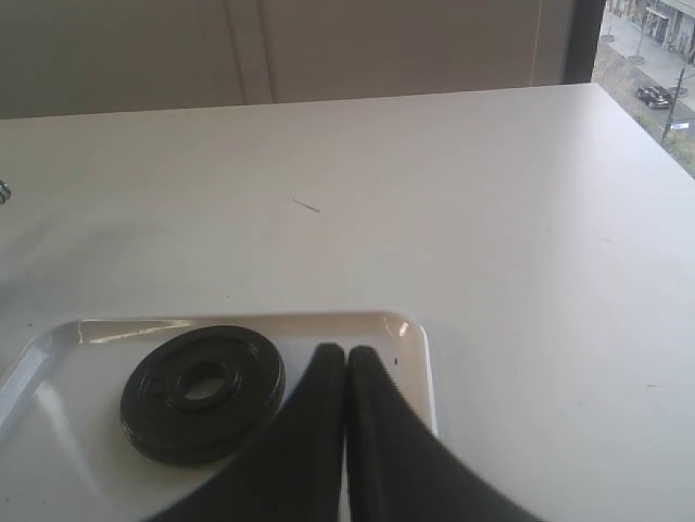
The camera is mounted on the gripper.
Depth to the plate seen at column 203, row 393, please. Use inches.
about 13.0 inches
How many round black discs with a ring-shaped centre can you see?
There is one round black disc.
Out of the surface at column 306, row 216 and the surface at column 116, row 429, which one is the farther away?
the surface at column 306, row 216
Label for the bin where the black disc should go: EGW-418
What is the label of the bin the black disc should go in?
EGW-418
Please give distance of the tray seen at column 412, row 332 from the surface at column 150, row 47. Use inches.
about 26.1 inches
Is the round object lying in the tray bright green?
No, the round object in the tray is black.
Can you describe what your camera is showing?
A pale table holds a light-coloured tray with a round black object in it, dark gripper fingers reach in from the bottom, and a street with a parked car is visible at the top right.
